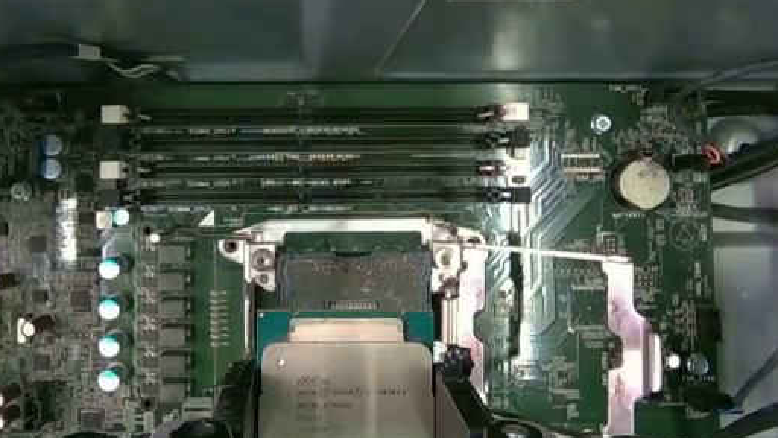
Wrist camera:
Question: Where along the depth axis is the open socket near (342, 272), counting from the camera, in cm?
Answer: Estimated at 23.3 centimeters.

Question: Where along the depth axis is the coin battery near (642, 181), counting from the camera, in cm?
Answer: Estimated at 23.3 centimeters.

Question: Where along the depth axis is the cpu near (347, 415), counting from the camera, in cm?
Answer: Estimated at 14.9 centimeters.

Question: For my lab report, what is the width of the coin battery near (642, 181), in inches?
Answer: About 0.9 inches.

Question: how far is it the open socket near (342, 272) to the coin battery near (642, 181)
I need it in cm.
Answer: Estimated: 12.2 centimeters.

